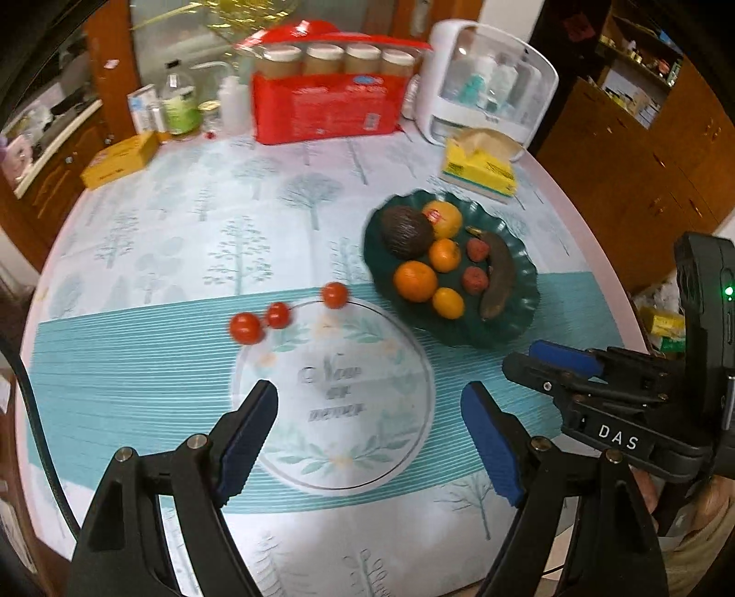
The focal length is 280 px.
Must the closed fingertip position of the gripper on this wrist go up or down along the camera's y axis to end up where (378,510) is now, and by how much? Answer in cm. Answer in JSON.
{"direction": "down", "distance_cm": 14.5}

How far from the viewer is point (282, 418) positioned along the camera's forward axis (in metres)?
0.24

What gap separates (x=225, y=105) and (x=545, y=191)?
0.69 m

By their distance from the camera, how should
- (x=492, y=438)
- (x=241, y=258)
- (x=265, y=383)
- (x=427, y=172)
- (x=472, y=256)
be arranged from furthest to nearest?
(x=427, y=172) → (x=472, y=256) → (x=241, y=258) → (x=265, y=383) → (x=492, y=438)

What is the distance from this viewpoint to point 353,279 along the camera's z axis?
315 millimetres

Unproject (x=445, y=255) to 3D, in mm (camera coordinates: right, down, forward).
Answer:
(87, -62, 299)

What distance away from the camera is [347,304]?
11.78 inches

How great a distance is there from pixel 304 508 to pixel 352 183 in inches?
16.38

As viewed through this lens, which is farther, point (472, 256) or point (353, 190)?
point (353, 190)

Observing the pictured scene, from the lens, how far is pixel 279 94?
0.33 meters

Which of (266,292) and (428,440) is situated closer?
(428,440)

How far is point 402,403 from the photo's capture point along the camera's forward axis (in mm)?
259

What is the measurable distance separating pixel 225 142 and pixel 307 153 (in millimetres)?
178

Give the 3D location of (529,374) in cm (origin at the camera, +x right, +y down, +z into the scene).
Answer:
(9.7, 3.7, 14.4)

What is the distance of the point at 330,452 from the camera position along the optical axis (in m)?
0.23

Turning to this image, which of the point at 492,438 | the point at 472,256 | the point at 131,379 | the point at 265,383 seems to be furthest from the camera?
the point at 472,256

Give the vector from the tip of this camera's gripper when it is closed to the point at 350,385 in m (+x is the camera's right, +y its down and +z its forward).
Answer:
(-0.015, 0.036, 0.129)

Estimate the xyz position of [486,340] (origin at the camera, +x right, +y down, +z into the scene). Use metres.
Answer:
(0.127, 0.031, 0.278)

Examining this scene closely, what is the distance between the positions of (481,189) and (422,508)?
0.46 metres

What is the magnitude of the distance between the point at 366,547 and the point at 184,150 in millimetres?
681

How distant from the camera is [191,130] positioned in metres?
0.41

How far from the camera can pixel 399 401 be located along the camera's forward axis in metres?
0.26

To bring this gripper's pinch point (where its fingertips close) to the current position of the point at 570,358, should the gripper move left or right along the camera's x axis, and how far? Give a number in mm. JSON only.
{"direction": "right", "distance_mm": 142}

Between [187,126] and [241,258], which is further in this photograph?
[187,126]

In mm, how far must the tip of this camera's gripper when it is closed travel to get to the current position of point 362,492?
152

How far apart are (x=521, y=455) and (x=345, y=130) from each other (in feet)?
1.76

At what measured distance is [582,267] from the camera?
15.62 inches
